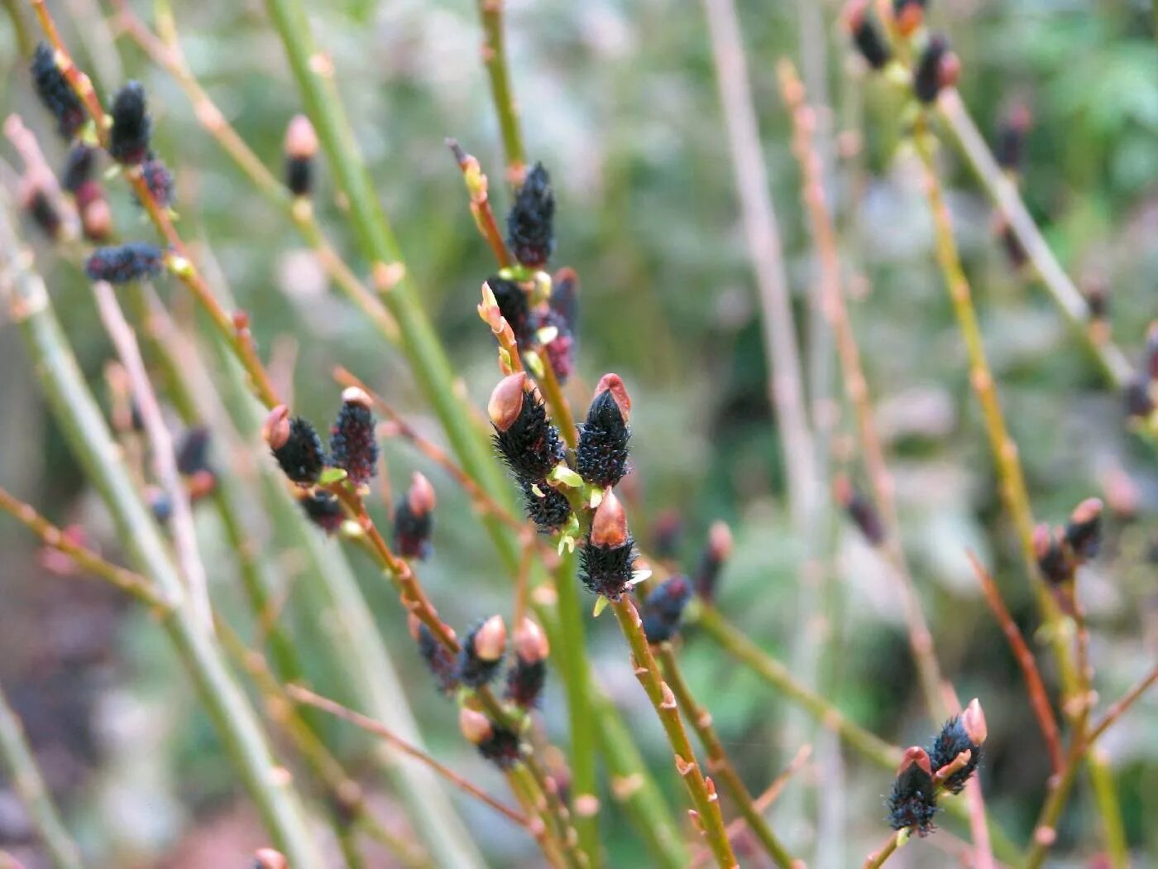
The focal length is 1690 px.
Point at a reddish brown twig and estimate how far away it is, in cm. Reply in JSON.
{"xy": [1024, 664], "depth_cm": 35.3}
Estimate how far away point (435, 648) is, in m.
0.316
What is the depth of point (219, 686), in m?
0.389
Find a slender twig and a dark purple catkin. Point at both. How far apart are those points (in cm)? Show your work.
Slender twig: at (857, 380), depth ≈ 47.4 cm
Dark purple catkin: at (605, 434), depth ≈ 25.5 cm
Gap across the image ≈ 7.6 cm
Depth gap = 47.4 - 25.5 = 21.9 cm
Total distance = √(gap across the image² + depth gap²) = √(7.6² + 21.9²) = 23.2 cm
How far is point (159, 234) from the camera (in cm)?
33.4
